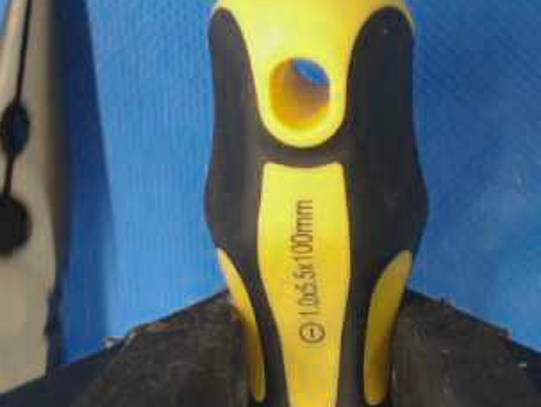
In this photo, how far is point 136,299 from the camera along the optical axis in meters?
0.18

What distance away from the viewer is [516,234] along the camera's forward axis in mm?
175

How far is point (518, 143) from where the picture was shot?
171 mm

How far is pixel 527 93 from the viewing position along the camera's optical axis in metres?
0.17

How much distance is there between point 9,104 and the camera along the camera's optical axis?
165 mm

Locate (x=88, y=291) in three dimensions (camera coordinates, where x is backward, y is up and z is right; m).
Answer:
(-0.181, -0.014, -0.028)

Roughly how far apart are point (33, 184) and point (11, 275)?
1.5cm

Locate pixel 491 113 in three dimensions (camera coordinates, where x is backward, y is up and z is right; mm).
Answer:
(-170, 13, 32)

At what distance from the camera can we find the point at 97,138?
6.90 inches

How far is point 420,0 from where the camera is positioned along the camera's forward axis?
166mm

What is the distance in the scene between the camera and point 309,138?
130mm

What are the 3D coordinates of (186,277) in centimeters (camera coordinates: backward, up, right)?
(-18.1, -1.2, -1.3)

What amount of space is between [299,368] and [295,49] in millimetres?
42

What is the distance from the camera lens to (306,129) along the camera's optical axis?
0.13 m
